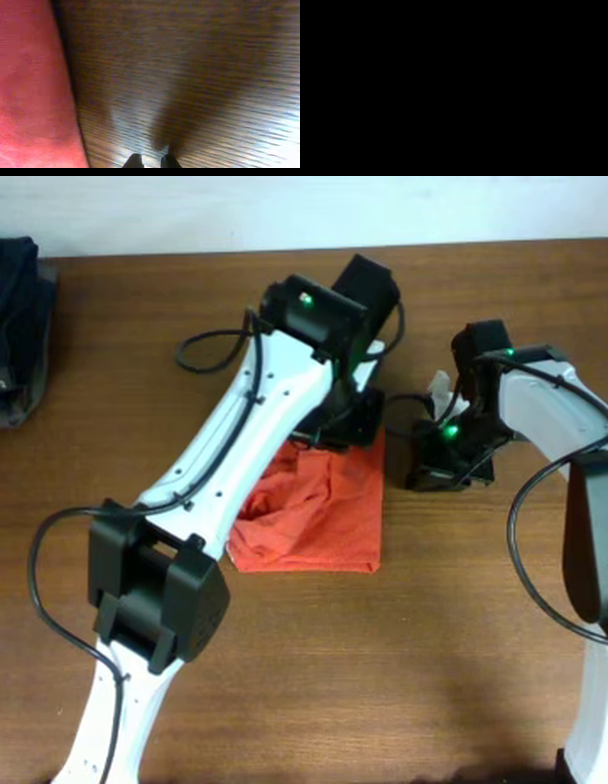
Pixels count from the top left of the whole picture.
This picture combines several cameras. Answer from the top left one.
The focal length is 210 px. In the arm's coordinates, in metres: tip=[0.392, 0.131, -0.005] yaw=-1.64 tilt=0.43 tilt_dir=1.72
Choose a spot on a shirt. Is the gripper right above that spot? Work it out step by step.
Shirt: pixel (4, 88)
Where the gripper would land: (155, 157)
Offset right in the image ≈ -0.065 m
Offset up in the image ≈ 0.031 m
Image right, in the arm's axes = (cos(yaw), sin(yaw)) = (cos(-1.64), sin(-1.64)) = (-0.069, -0.998)
Image up, in the arm's axes = (-sin(yaw), cos(yaw)) = (0.998, -0.069)
Move = offset right × image right + offset up × image up = -0.065 × (-0.069, -0.998) + 0.031 × (0.998, -0.069) = (0.035, 0.063) m
Goal = tip + move = (0.392, 0.131) + (0.035, 0.063) = (0.427, 0.194) m
Length of the move = √(0.035² + 0.063²) = 0.072 m
Lined up (within 0.02 m)? 0.072 ≥ 0.02, so no
